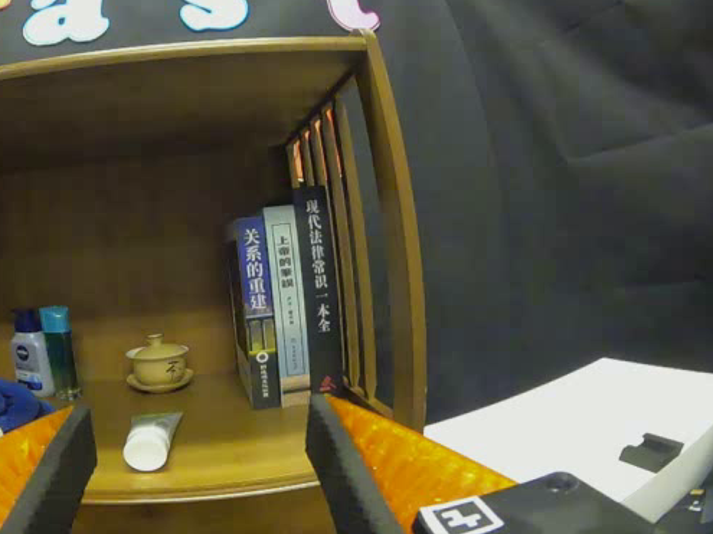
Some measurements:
Operator: Checking: how far is the teal bottle at [59, 349] from my camera right now?
Robot: About 51.1cm.
Operator: is the white tube at [149, 441] behind the wooden cabinet at [108, 259] depth-wise
Yes or no?
Robot: No.
Operator: Quick one: point [347, 131] or point [405, 105], which is farther out from the camera?
Robot: Point [405, 105].
Operator: How far off is the countertop at [225, 439] from whoever took this picture?
Robot: About 43.2cm.
Operator: Work out whether point [476, 254] or point [500, 425] is the more distant one.
Robot: Point [476, 254].
